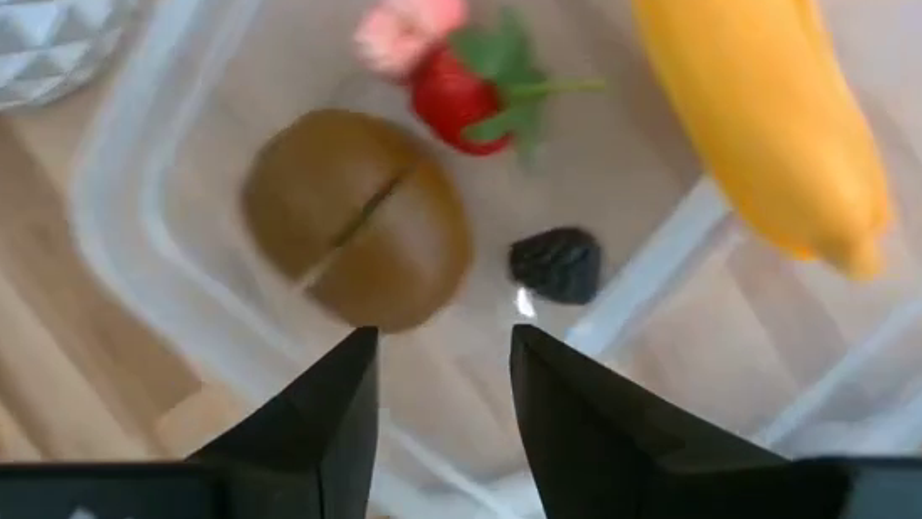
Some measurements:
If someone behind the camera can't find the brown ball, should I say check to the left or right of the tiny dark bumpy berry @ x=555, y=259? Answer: left
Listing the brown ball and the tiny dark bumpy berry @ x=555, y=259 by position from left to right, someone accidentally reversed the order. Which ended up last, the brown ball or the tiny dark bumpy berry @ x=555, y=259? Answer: the brown ball
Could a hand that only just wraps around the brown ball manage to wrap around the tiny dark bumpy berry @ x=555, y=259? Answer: yes
